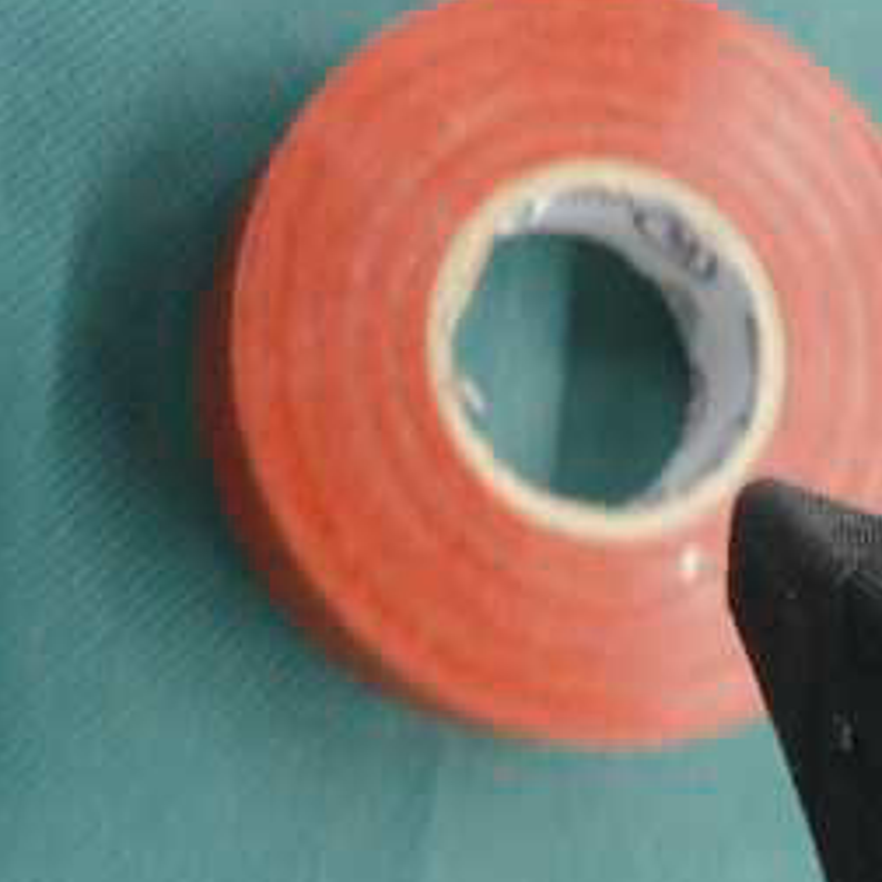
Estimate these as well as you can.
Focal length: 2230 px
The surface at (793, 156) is 0.02 m above the work surface.
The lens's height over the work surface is 0.21 m.
